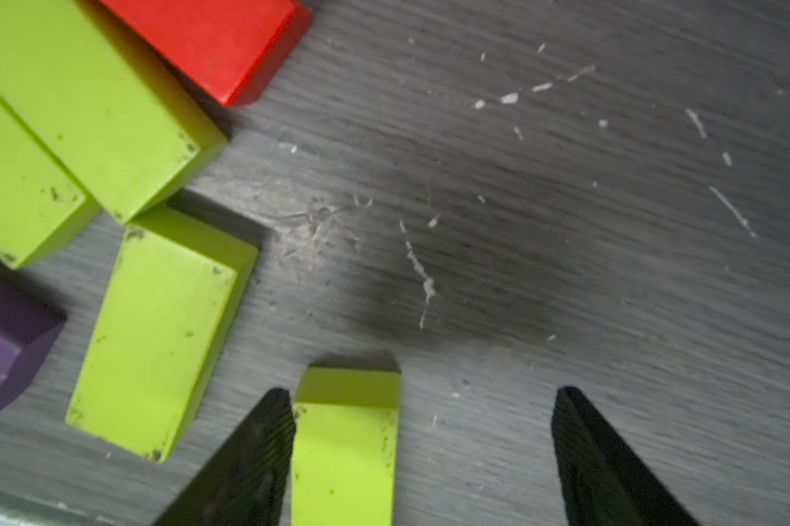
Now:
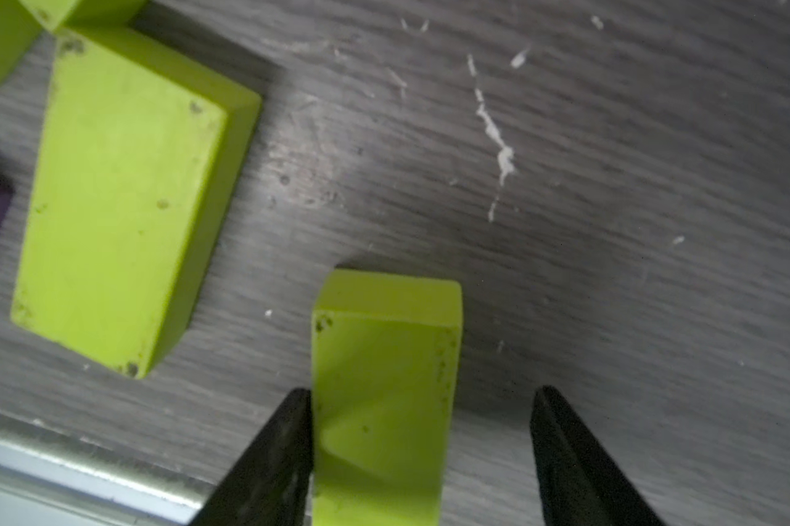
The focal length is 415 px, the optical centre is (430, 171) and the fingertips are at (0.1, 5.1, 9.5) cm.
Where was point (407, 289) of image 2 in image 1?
[362, 380]
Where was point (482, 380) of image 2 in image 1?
[422, 448]
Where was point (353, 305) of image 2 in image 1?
[321, 394]
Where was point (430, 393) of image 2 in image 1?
[377, 460]
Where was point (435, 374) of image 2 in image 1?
[380, 445]
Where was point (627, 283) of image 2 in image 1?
[521, 369]
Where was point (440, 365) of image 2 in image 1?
[384, 438]
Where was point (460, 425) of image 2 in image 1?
[408, 485]
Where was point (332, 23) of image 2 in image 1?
[308, 201]
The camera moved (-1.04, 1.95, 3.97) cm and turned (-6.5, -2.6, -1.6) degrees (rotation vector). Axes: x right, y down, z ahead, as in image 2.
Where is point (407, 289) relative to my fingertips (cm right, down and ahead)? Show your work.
Same point in image 1: (362, 380)
Lens distortion: small, but non-square pixels can throw off triangulation
Depth ≈ 8.6 cm
Right of the camera ≈ -0.5 cm
Down from the camera ≈ 2.3 cm
From the fingertips = (right, down, depth) − fingertips = (-0.5, 2.3, 8.6) − (0.1, 5.1, 9.5) = (-0.6, -2.8, -0.9) cm
Between the fingers? no
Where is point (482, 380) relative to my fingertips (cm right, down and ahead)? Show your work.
Same point in image 1: (422, 448)
Lens distortion: small
Without the rotation = (422, 448) rotated by (6.5, 2.6, 1.6) degrees = (434, 384)
Parallax in x = 434 − 482 = -48 px
Pixels from centre = 434 − 430 = 4 px
Depth = (focal length × move right − pixels from centre × move ahead) / parallax = (415 × (-1.04) − 4 × 3.97) / (-48) = (-431.6 − 15.88) / (-48) = -447.48 / (-48) = 9.3 cm
Right of the camera ≈ 1.2 cm
Down from the camera ≈ 4.4 cm
From the fingertips = (right, down, depth) − fingertips = (1.2, 4.4, 9.3) − (0.1, 5.1, 9.5) = (1.1, -0.7, -0.2) cm
Between the fingers? yes
